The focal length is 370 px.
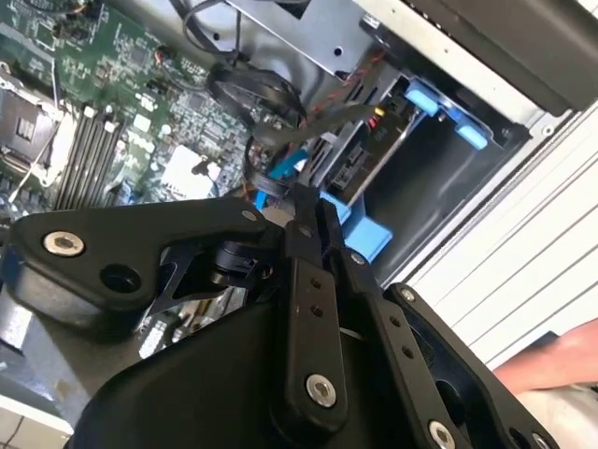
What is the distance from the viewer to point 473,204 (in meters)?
0.19

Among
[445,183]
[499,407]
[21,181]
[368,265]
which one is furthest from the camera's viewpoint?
[21,181]

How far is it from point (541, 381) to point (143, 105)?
0.69 meters

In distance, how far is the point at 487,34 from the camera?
0.15 m

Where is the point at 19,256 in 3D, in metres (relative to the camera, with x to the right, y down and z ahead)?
(-0.048, 0.006, 0.063)

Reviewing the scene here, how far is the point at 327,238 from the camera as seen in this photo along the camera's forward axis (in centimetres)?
13.5

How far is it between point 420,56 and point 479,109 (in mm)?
39

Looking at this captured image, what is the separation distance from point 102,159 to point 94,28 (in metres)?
0.12

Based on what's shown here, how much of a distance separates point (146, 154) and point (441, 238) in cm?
28.1

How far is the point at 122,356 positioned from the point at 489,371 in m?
0.09

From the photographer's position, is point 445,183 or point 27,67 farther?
point 27,67

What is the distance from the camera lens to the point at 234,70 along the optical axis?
30.4cm

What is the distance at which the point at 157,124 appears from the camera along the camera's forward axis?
1.114ft

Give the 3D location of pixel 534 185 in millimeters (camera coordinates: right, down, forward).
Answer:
(225, -35, 347)

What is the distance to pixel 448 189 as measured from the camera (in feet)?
0.72

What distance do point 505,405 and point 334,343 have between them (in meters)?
0.04

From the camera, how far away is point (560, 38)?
0.15 metres

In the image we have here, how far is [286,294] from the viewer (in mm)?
88

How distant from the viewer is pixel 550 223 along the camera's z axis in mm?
364

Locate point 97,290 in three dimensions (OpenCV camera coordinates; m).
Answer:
(-0.036, 0.012, 0.066)

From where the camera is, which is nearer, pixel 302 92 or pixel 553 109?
pixel 553 109

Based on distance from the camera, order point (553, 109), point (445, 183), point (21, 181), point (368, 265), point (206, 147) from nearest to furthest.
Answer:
point (368, 265), point (553, 109), point (445, 183), point (206, 147), point (21, 181)

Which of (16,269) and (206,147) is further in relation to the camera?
(206,147)
